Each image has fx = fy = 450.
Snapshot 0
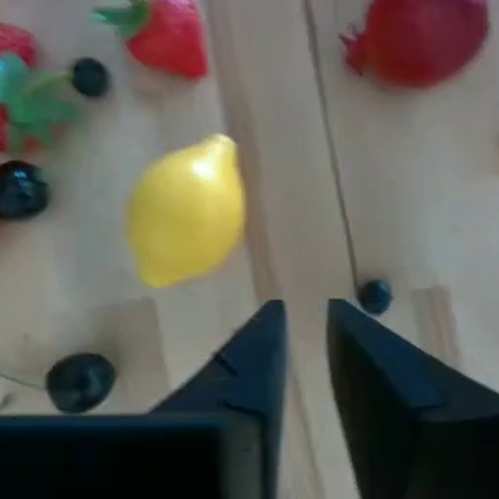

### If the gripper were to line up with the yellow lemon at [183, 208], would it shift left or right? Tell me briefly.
Pretty sure it's left.

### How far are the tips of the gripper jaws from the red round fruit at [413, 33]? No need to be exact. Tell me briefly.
Approximately 12 centimeters.

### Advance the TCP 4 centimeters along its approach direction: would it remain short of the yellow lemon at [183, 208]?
yep

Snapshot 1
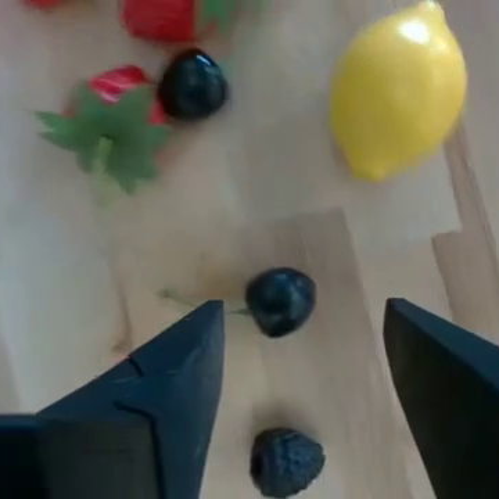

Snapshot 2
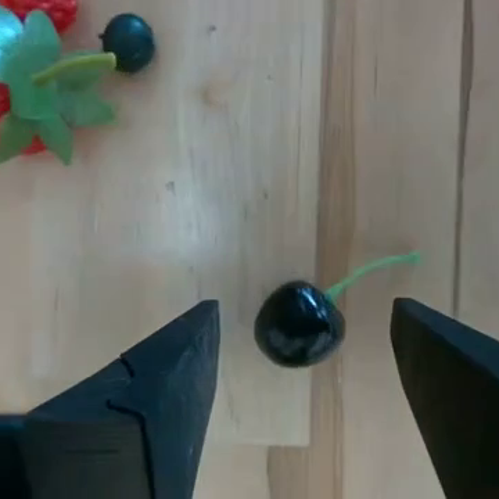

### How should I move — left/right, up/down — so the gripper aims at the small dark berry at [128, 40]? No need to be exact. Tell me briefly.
About 5 centimeters to the left and 7 centimeters up.

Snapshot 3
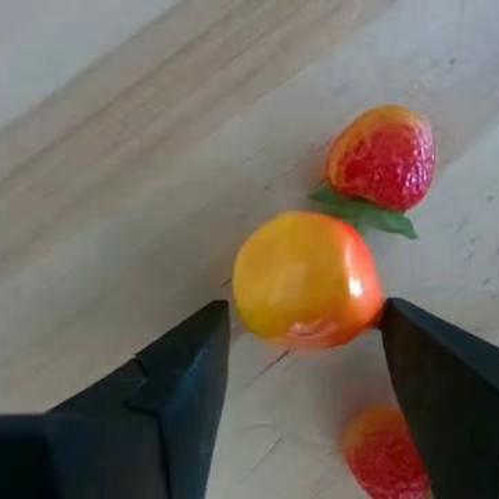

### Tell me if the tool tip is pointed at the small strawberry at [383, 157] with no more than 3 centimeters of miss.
nope

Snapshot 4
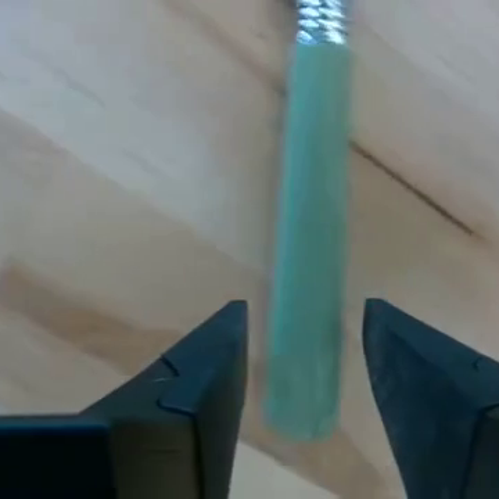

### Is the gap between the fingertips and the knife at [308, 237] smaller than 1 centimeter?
nope

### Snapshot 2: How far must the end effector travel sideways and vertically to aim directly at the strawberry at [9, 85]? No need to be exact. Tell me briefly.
Jog 7 centimeters to the left and 6 centimeters up.

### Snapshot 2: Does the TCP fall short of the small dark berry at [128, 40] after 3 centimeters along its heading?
yep

